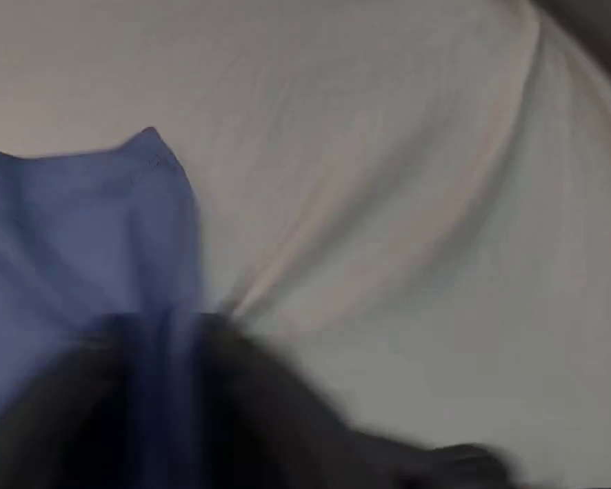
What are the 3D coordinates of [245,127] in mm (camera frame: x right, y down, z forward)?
(-27, -54, 174)

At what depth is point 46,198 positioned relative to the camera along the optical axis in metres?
0.12

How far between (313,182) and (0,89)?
16.0 cm

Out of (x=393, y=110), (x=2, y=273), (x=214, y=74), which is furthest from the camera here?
(x=393, y=110)

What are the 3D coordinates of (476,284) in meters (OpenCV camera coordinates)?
(0.076, 0.020, 0.169)

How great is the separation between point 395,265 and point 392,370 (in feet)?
0.14

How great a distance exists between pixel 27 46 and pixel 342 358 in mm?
223

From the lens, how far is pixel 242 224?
14.5 centimetres

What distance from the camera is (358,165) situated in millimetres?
182

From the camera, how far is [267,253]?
14.2 centimetres

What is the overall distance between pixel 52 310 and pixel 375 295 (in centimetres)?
11.3

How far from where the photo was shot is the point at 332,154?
0.595 ft

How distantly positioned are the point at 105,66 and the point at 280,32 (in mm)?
122

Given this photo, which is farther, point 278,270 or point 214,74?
point 214,74

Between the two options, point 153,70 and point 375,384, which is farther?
point 153,70

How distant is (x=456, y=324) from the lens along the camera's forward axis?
15.4cm

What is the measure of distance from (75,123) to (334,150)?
0.12m

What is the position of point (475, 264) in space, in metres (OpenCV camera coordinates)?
(0.078, 0.012, 0.174)

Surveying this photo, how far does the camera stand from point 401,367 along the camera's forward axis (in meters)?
0.14

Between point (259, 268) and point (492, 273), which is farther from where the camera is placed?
point (492, 273)

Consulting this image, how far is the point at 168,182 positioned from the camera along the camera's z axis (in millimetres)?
140

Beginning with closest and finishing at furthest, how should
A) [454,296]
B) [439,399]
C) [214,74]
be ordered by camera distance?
1. [439,399]
2. [454,296]
3. [214,74]

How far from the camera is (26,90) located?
0.469 ft
